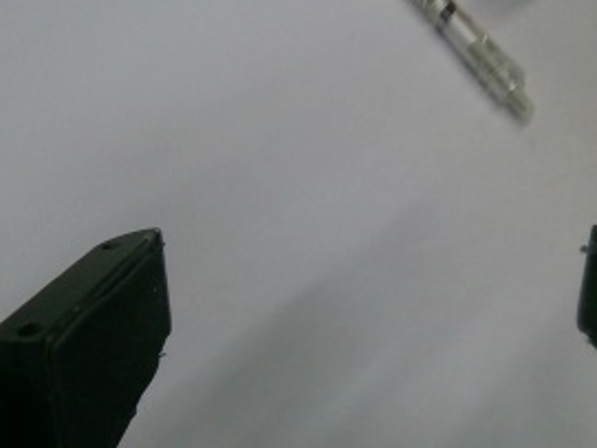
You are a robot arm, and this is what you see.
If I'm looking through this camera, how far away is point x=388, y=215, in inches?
6.5
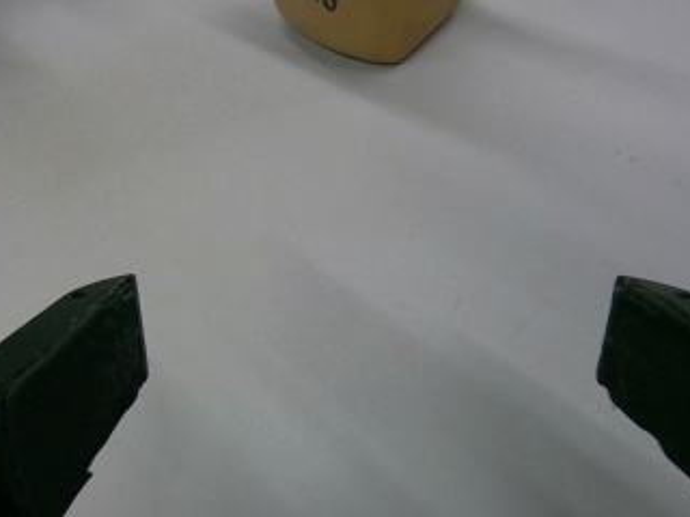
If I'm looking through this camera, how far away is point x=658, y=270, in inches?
5.6
